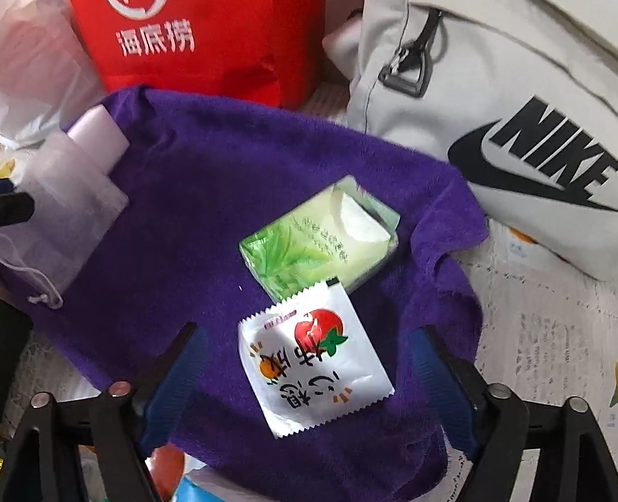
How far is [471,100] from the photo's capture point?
147 mm

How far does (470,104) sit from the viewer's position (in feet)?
0.49

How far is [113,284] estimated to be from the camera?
0.17 metres

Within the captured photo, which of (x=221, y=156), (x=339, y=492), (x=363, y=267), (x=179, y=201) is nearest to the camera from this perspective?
(x=339, y=492)

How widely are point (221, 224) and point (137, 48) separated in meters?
0.19

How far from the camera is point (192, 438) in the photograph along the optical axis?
0.11m

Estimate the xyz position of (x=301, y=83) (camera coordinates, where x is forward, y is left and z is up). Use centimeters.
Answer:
(24.1, 0.7, 14.8)

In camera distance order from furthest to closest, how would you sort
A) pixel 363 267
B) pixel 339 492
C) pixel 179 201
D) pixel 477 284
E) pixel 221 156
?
pixel 221 156 → pixel 179 201 → pixel 477 284 → pixel 363 267 → pixel 339 492

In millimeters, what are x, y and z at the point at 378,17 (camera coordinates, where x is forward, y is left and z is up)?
(165, -49, 164)

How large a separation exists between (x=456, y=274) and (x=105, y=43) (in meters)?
0.35

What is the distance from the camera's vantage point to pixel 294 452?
12.3cm

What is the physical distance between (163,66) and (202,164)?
0.340 feet

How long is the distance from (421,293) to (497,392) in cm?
7.9

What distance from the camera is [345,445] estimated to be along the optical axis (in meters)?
0.12

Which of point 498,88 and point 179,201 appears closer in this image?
point 498,88

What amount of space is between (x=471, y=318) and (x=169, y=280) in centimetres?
17.3

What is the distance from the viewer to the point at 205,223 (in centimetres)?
19.8

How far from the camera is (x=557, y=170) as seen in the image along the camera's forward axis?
0.457ft

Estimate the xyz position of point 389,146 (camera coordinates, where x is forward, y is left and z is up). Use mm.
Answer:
(187, -53, 68)

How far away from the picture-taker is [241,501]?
8.0 centimetres

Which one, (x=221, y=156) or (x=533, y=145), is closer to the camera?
(x=533, y=145)

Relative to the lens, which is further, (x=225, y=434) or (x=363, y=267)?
(x=363, y=267)

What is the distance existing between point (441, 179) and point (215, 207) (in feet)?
0.50
